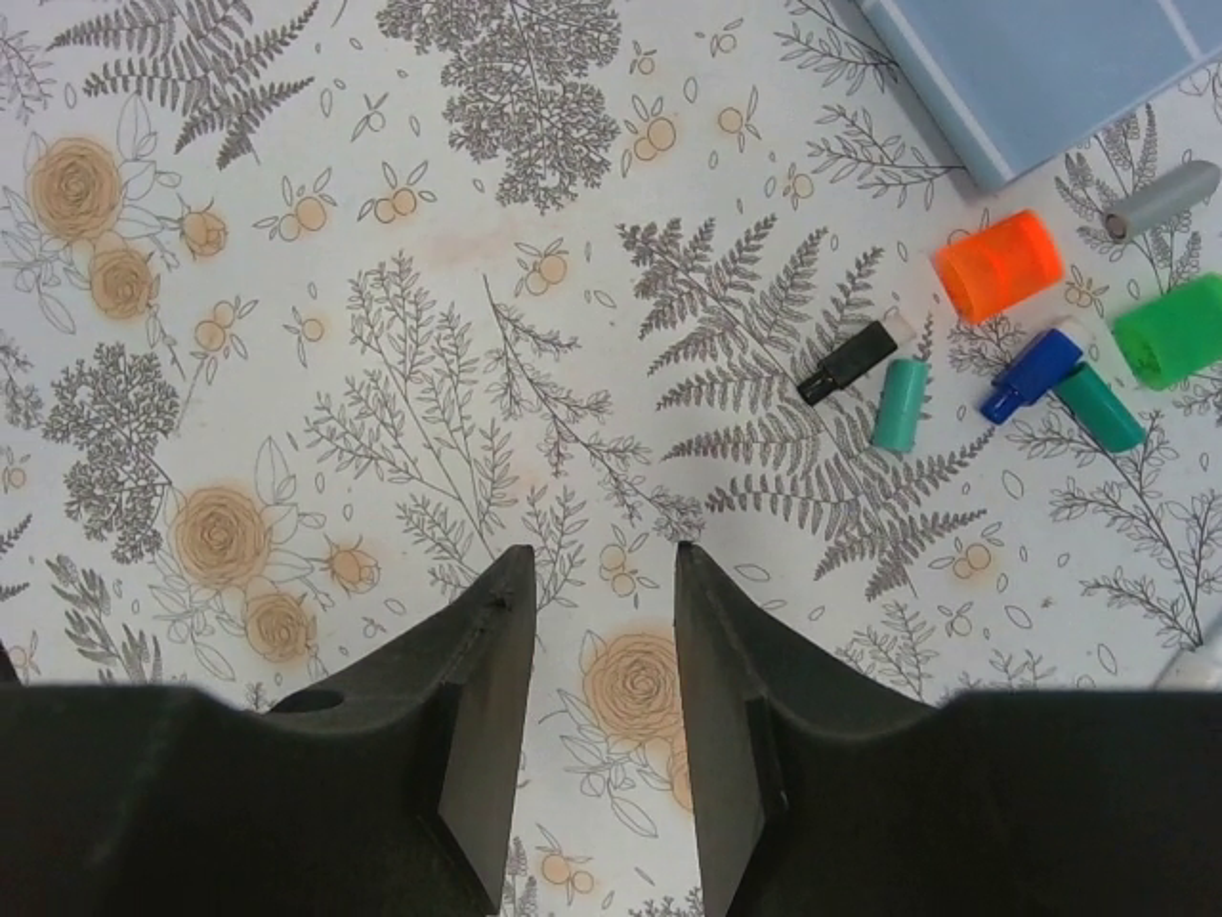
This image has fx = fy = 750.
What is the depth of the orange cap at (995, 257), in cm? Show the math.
Physical span ≈ 2.6 cm
Edges: (982, 229), (1018, 303)
Span in the image = √((1018 - 982)² + (303 - 229)²) = 82 px
Distance = focal length · physical span / span in the image = 750 · 2.6 / 82 = 23.8 cm
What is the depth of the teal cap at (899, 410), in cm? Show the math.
Physical span ≈ 3.1 cm
Edges: (890, 450), (912, 357)
Span in the image = √((912 - 890)² + (450 - 357)²) = 96 px
Distance = focal length · physical span / span in the image = 750 · 3.1 / 96 = 24.2 cm
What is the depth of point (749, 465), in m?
0.262
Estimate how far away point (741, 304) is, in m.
0.260
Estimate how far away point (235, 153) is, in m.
0.280
